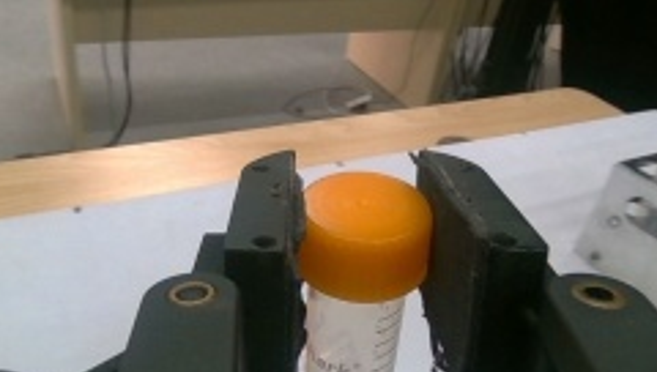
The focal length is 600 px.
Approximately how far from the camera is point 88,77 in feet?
5.47

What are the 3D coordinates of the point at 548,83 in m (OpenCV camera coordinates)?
(0.600, -0.281, 1.664)

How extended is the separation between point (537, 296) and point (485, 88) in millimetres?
1645

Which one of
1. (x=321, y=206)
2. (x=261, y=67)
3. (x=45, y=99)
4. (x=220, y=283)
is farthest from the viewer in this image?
(x=261, y=67)

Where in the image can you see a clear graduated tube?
(365, 236)

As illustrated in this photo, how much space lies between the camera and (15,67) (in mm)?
2034

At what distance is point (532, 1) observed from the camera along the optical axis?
1.50 meters

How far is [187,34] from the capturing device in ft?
5.04

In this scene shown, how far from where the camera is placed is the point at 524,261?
7.8 cm

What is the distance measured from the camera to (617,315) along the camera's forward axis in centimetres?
6.9

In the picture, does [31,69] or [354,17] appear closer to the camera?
[354,17]

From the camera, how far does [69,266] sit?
1.098 feet

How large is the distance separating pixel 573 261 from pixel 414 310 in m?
0.13

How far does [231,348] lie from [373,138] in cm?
50.0

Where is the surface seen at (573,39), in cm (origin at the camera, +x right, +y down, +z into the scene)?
(60.8, -36.5, 152.0)

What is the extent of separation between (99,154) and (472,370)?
1.453 feet

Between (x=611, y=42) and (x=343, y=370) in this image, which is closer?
(x=343, y=370)

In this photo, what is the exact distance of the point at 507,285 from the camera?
0.257ft
